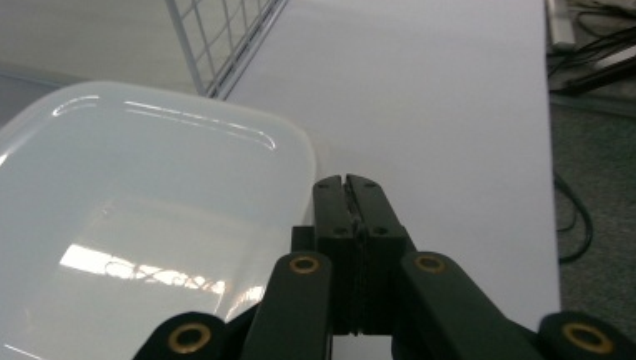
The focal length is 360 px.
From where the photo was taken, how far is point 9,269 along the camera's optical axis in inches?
6.55

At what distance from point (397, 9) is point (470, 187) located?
17.5 cm

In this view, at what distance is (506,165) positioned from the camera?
0.207 m

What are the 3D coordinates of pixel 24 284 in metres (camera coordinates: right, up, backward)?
(-0.136, -0.048, -0.163)

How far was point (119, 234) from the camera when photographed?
0.177 meters

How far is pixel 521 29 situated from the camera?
0.284 metres

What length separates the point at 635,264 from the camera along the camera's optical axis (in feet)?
2.455

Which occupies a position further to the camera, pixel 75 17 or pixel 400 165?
pixel 75 17

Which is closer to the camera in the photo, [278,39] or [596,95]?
[278,39]

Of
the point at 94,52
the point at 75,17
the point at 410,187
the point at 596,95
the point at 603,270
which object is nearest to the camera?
the point at 410,187

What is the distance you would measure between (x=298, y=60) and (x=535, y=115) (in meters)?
0.160

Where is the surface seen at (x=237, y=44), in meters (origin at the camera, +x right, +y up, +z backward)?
(-0.056, 0.095, -0.253)

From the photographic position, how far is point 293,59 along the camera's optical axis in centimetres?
26.1

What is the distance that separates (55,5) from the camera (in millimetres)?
285

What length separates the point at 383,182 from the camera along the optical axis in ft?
0.659

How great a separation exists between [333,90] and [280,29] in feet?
0.265

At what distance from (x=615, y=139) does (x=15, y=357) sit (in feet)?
4.035

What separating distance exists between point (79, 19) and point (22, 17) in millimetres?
45

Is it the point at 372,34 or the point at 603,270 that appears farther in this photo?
the point at 603,270

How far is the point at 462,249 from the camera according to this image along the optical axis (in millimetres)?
178

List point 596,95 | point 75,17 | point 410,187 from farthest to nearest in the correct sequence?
point 596,95 → point 75,17 → point 410,187

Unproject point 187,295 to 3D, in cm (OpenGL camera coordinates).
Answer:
(-5.8, -5.1, -15.8)

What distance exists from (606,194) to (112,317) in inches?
40.80
